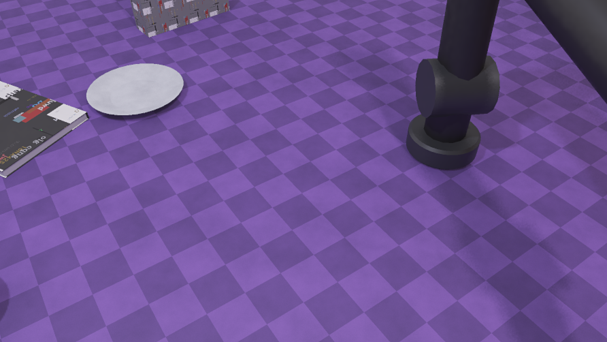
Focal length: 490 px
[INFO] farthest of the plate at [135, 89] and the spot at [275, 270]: the plate at [135, 89]
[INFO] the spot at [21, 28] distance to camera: 104.3 centimeters
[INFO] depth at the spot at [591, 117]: 80.7 centimeters
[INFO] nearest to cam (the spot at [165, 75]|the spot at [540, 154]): the spot at [540, 154]
